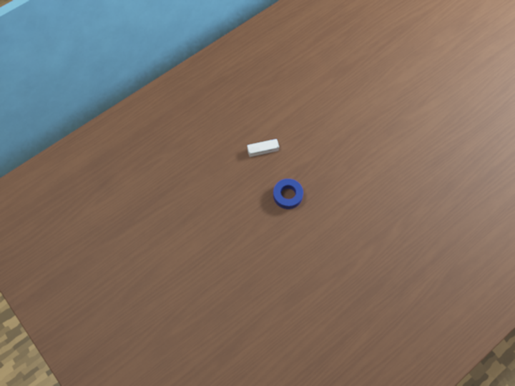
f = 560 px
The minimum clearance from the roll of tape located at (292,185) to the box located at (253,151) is 8 centimetres.
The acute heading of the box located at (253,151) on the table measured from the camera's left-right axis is 14°.
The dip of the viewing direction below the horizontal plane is 66°.
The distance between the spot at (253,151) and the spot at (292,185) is 11 centimetres.
